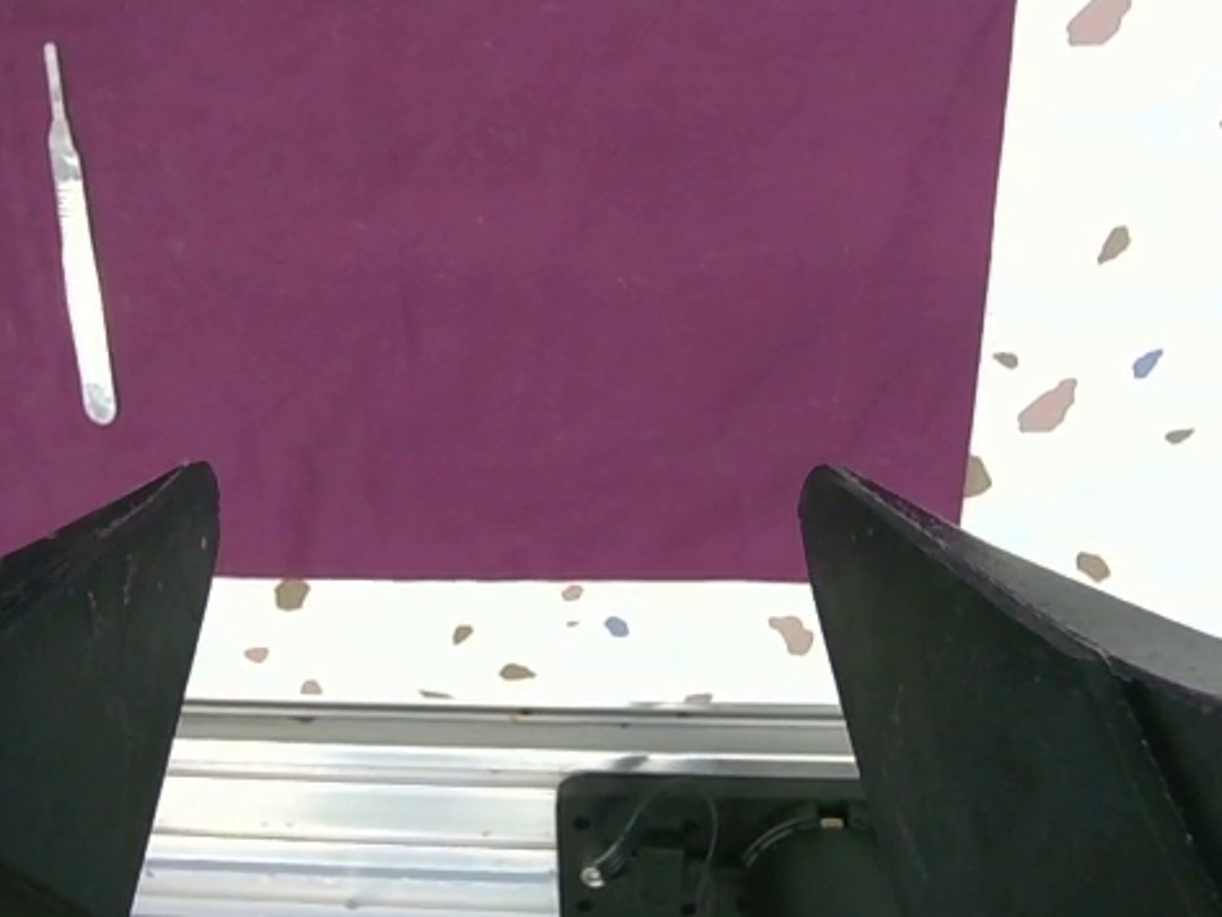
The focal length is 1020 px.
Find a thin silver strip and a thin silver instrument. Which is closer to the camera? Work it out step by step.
Thin silver strip: pixel (355, 817), depth ≈ 40.1 cm
Thin silver instrument: pixel (86, 306), depth ≈ 33.8 cm
Depths: 33.8 < 40.1
Closer: thin silver instrument
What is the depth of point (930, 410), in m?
0.326
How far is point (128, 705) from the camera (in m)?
0.115
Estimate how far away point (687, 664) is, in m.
0.368
